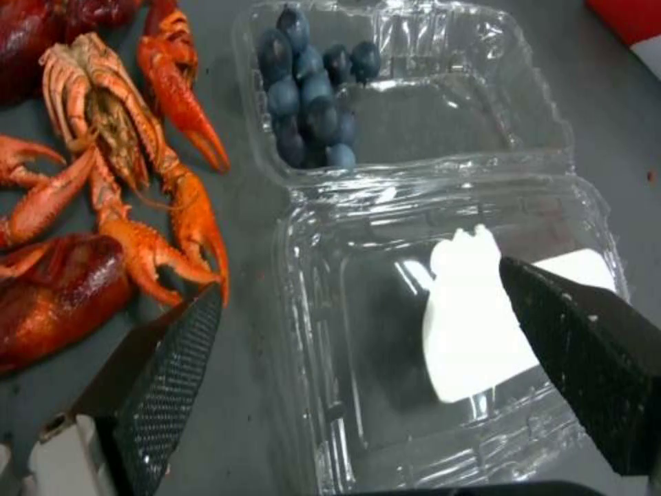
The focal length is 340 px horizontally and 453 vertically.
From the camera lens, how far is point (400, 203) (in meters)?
0.198

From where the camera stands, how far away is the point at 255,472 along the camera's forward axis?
5.21 inches

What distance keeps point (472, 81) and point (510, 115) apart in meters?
0.035

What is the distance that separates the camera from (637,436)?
0.067 meters

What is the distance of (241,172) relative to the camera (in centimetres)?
18.1

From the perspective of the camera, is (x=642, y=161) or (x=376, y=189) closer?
(x=376, y=189)

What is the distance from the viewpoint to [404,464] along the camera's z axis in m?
0.147

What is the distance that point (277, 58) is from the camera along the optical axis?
184mm

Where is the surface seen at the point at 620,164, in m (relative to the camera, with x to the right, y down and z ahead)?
(0.240, -0.056, 0.272)

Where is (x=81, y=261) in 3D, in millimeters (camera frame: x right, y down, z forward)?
(-93, 2, 124)

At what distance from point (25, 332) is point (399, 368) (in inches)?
5.82

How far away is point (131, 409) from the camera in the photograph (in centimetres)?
7.3

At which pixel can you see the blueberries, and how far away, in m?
(313, 104), 0.181 m

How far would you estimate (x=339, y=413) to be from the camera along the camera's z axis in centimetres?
14.8

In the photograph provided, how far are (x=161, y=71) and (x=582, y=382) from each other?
175 mm

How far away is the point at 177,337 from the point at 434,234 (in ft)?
0.492

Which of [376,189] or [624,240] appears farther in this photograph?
[624,240]

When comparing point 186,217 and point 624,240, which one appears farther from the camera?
point 624,240
